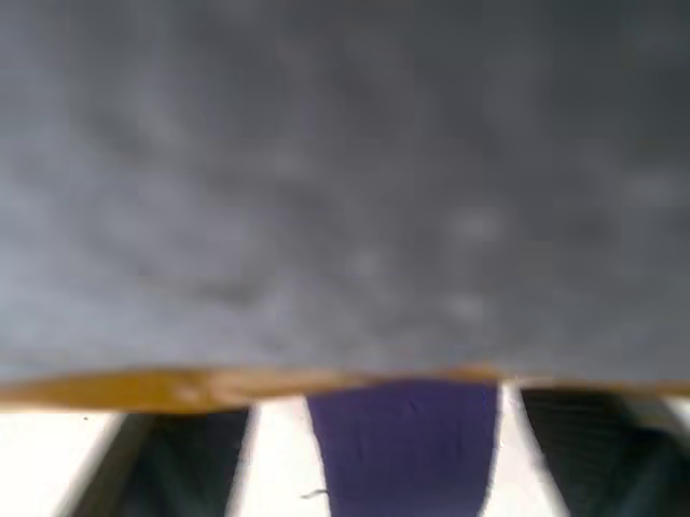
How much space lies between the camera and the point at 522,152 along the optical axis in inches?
1.15

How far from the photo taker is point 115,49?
0.027 m

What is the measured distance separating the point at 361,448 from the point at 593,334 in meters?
0.040

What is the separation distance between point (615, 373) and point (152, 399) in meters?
0.044

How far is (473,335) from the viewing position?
0.120 ft

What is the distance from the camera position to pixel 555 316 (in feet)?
0.116

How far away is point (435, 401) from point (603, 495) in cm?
3.7

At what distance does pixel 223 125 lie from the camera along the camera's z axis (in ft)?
0.095

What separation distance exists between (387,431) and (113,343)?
0.041 metres

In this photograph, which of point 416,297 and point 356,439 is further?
point 356,439

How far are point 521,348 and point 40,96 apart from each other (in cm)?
4.1

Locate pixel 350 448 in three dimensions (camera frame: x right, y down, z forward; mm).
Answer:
(1, 28, 64)

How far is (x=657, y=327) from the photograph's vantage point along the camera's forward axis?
35mm

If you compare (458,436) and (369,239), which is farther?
(458,436)

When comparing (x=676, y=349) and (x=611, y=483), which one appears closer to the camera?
(x=676, y=349)

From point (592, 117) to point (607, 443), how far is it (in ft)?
0.199

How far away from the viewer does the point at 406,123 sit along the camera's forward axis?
2.9 cm

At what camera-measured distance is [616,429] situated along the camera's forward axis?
6.2cm

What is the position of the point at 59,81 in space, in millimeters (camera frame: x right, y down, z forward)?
(-18, -12, 27)

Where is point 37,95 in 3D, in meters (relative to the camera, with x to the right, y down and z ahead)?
(-0.020, -0.011, 0.027)

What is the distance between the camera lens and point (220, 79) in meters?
0.028
